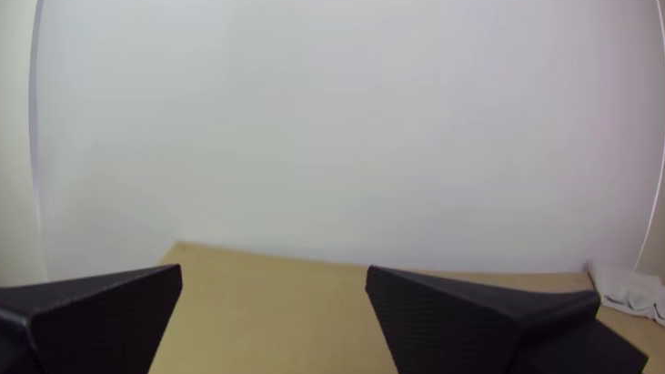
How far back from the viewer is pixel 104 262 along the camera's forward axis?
0.528 m

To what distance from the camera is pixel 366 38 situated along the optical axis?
47.1 cm

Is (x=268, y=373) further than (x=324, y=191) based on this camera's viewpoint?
No

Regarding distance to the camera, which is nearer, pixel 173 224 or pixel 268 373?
pixel 268 373

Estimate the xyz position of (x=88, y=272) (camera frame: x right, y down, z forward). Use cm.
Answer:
(-53.9, 19.7, 53.2)

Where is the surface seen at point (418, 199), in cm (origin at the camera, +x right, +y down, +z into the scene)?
(15.3, 2.2, 54.9)

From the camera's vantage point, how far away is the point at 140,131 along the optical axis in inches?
18.53

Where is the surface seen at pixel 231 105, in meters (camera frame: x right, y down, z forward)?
(-0.159, -0.134, 0.477)

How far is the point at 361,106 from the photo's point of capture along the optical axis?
498 millimetres

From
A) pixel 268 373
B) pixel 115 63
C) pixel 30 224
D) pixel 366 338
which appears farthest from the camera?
pixel 30 224

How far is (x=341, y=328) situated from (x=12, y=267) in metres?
0.913

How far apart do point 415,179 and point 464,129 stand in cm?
13.0

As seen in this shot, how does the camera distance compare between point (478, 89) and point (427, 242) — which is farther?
point (427, 242)

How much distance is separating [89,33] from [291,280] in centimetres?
59.5

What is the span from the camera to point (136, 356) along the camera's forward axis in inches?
2.49

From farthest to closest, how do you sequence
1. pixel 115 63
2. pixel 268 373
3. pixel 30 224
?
pixel 30 224
pixel 115 63
pixel 268 373

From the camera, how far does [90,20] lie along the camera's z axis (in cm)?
40.4

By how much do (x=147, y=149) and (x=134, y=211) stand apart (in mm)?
127

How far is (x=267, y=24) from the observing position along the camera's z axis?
45.0 cm

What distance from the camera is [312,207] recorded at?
53.5 cm

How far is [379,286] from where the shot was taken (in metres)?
0.103

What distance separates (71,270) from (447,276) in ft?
2.715

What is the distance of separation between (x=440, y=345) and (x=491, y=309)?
2.1 cm
